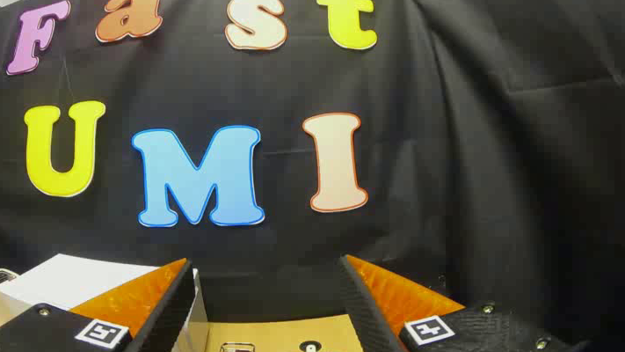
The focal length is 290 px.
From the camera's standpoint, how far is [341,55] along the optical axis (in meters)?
0.75

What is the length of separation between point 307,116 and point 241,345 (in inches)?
26.64

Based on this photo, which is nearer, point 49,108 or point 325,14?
point 49,108

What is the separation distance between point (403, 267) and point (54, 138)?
108.8 cm

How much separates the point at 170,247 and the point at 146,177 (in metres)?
0.23

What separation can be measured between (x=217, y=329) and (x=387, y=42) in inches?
42.41

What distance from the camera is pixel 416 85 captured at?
29.93 inches

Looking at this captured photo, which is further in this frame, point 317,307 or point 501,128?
point 317,307

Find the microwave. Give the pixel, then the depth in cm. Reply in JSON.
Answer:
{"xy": [87, 283], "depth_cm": 40.8}

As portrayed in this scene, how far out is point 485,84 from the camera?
0.60 m

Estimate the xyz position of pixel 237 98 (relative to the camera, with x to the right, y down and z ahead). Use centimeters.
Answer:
(-19.4, -23.2, 69.1)

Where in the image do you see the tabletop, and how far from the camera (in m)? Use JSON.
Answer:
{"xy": [263, 336], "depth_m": 0.631}

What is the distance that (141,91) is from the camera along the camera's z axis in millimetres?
616

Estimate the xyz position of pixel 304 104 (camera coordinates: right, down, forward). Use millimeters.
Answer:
(-18, -219, 736)

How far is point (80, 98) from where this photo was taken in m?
0.54

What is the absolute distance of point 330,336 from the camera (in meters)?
0.63

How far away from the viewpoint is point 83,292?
1.222ft

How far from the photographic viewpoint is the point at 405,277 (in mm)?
768
